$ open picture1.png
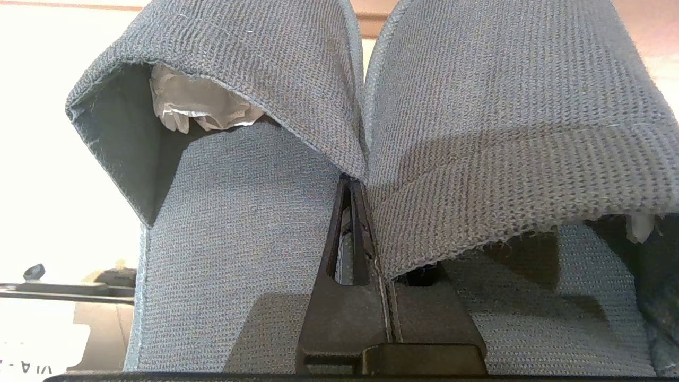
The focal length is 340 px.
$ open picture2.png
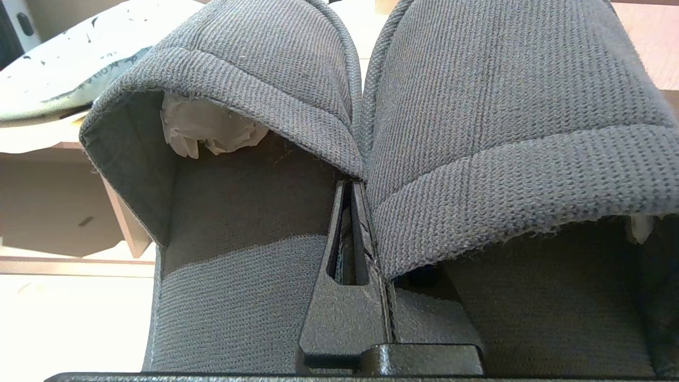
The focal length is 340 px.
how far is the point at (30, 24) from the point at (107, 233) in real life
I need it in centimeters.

Around 59.0 cm

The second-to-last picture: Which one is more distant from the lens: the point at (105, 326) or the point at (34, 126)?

The point at (34, 126)

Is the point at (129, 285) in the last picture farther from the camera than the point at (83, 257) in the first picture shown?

Yes

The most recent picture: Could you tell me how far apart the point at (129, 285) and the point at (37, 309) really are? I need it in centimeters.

Around 20.6 cm

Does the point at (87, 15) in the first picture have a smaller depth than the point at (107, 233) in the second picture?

Yes

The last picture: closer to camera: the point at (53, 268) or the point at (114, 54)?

The point at (114, 54)

